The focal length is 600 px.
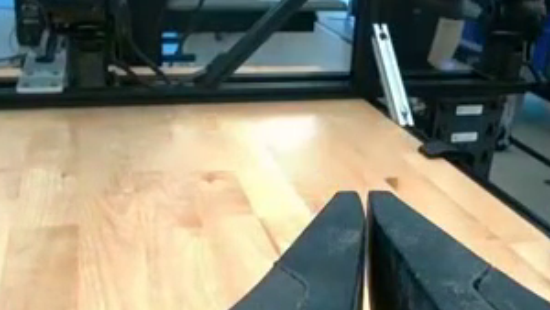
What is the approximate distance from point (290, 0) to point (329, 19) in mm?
122

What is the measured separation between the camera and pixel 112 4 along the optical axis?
0.696 meters

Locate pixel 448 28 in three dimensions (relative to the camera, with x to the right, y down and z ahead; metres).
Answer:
(0.284, -0.207, 0.945)

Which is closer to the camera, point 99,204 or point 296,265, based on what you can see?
point 296,265

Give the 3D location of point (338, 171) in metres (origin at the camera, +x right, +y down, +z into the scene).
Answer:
(0.065, 0.016, 0.597)

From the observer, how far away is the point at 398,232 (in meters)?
0.087

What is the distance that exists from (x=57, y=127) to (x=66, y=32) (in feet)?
0.424

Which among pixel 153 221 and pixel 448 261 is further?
pixel 153 221

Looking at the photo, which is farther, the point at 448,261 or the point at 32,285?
the point at 32,285

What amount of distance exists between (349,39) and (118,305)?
22.06 inches

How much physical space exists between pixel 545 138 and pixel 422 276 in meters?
3.554

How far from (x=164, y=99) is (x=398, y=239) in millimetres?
701

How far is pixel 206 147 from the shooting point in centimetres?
63.4

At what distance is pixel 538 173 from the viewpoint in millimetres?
2931

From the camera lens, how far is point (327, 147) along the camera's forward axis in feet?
2.156

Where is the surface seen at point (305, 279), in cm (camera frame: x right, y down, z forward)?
(0.4, 1.5, 7.2)

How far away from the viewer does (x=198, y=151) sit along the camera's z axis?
627 millimetres

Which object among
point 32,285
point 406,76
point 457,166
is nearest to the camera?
point 32,285

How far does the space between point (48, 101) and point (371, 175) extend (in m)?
0.395

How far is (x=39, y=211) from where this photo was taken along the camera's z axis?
1.579 feet

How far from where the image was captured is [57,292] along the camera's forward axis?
0.385 m

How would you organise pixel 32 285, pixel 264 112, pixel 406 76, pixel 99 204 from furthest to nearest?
pixel 406 76 → pixel 264 112 → pixel 99 204 → pixel 32 285

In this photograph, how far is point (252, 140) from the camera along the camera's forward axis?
0.667m
